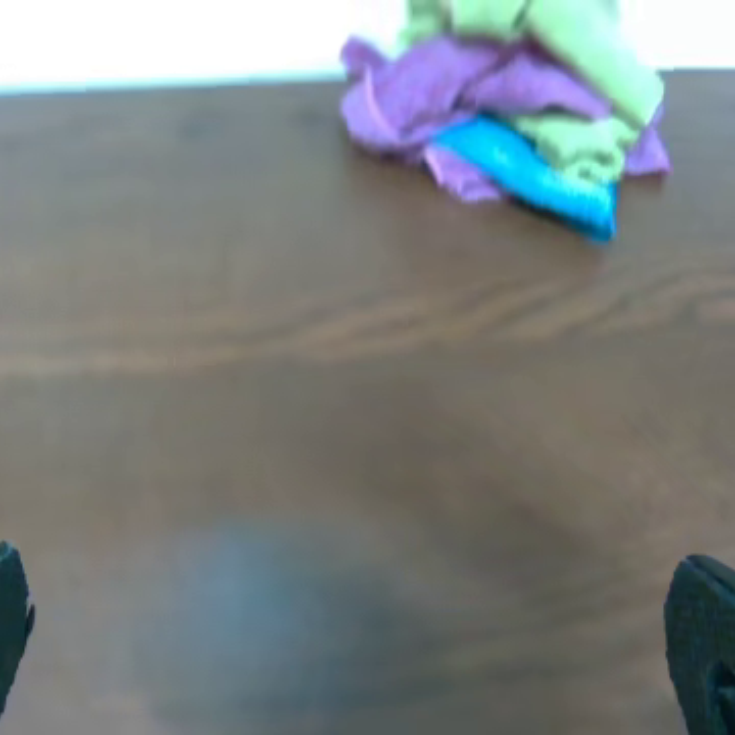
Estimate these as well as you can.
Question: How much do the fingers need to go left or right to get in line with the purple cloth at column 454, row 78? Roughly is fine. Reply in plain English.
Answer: Estimate: 7cm to the right.

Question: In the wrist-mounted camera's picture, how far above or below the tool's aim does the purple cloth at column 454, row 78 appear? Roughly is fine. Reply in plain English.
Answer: That's 6cm up, gripper frame.

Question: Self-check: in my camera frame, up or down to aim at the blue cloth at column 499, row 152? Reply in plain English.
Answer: I'd say up.

